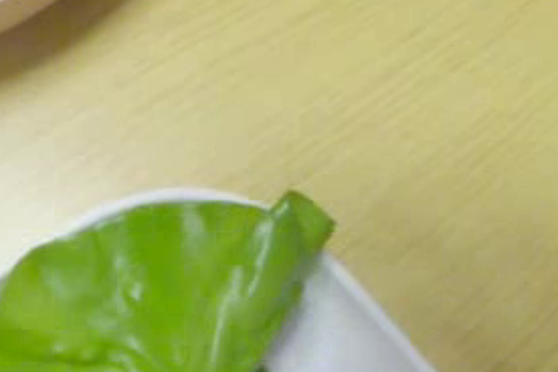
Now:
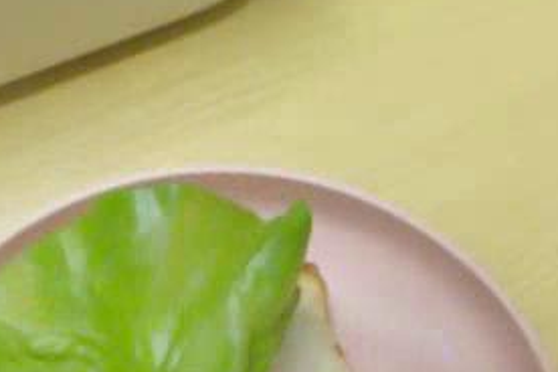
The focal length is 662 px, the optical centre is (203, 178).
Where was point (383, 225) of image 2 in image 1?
out of view
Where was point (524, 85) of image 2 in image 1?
out of view
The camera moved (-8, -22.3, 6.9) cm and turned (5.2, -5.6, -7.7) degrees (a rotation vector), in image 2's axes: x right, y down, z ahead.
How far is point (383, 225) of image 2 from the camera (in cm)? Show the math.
Match in image 1: out of view, so can't triangulate
Depth: about 19.4 cm
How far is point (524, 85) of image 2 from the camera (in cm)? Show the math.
Match in image 1: out of view, so can't triangulate
Depth: about 26.4 cm
